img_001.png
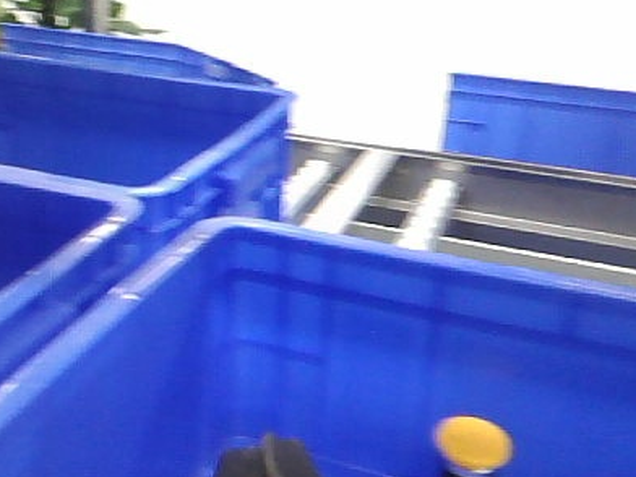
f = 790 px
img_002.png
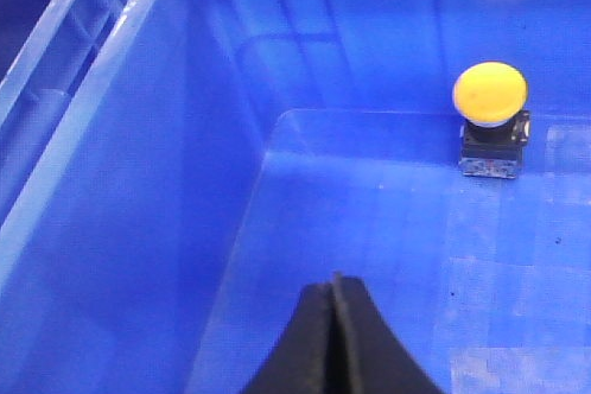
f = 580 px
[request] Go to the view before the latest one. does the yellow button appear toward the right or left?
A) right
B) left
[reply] A)
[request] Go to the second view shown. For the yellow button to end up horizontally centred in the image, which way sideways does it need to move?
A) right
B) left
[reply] B)
